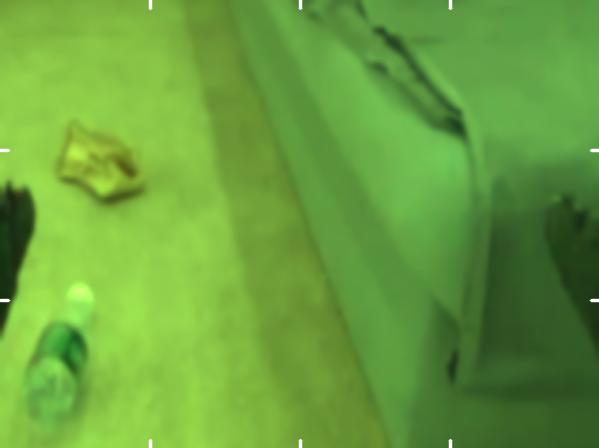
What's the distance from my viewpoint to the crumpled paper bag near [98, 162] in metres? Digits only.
1.056
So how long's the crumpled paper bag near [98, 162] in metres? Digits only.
0.160
